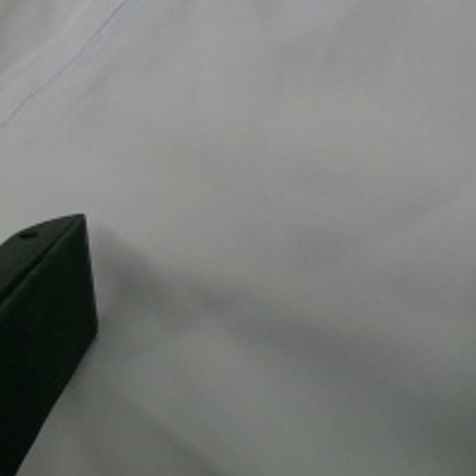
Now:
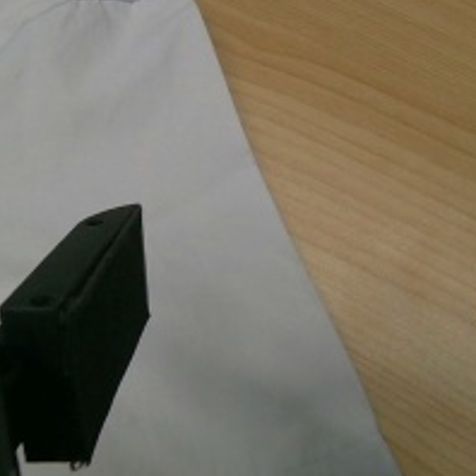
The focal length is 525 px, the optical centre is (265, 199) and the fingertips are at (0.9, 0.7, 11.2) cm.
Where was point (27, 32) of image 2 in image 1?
out of view
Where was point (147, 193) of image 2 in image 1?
[397, 177]
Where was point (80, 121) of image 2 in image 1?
[281, 65]
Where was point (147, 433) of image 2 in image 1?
out of view
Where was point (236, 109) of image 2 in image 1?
out of view
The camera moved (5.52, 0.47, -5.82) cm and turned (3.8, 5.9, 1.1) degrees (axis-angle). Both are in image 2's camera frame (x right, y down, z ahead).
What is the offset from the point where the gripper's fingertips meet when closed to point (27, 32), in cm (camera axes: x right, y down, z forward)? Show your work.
Same point in image 1: out of view, so can't triangulate
Depth by eye ≈ 20.0 cm
Right of the camera = (x - centre x) * depth / focal length = (27 - 265) * 20.0 / 525 = -9.1 cm
Down from the camera = (y - centre y) * depth / focal length = (32 - 199) * 20.0 / 525 = -6.4 cm
Offset = (right, down, depth) - fingertips = (-9.1, -6.4, 20.0) - (0.9, 0.7, 11.2) = (-10.0, -7.1, 8.8) cm
Would closing now pinch that exact spot? no
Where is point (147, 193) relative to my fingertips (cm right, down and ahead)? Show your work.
Same point in image 1: (397, 177)
Lens distortion: small
Without the rotation = (397, 177) rotated by (-3.8, -5.9, -1.1) degrees = (341, 210)
Shift in x = 341 - 147 = 194 px
Pixels from centre = 341 - 265 = 76 px
Depth = (focal length * move right - pixels from centre * move ahead) / shift = (525 * 5.52 - 76 * (-5.82)) / 194 = (2898 - (-442.32)) / 194 = 3340.32 / 194 = 17.2 cm
Right of the camera = (x - centre x) * depth / focal length = (147 - 265) * 17.2 / 525 = -3.9 cm
Down from the camera = (y - centre y) * depth / focal length = (193 - 199) * 17.2 / 525 = -0.2 cm
Offset = (right, down, depth) - fingertips = (-3.9, -0.2, 17.2) - (0.9, 0.7, 11.2) = (-4.8, -0.9, 6.0) cm
Would closing now pinch that exact spot? no
